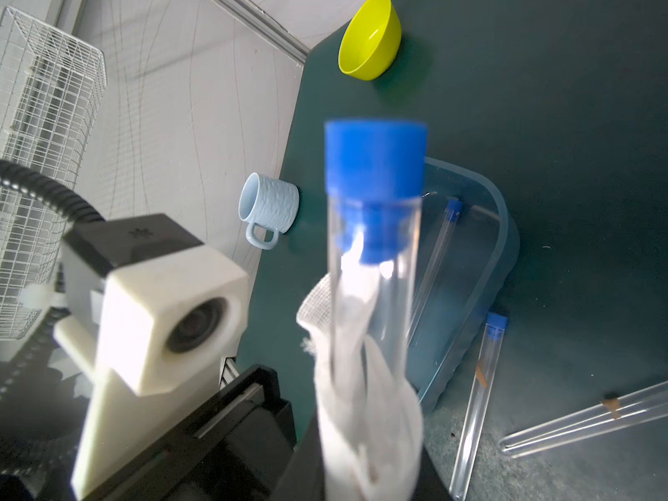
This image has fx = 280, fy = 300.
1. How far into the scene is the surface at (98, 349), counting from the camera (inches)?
3 inches
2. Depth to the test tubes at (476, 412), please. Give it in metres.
0.24 metres
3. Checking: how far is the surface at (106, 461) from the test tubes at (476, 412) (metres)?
0.26 metres
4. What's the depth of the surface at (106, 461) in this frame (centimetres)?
9 centimetres
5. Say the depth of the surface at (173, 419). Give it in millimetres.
109 millimetres
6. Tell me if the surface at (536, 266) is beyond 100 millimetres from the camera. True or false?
true
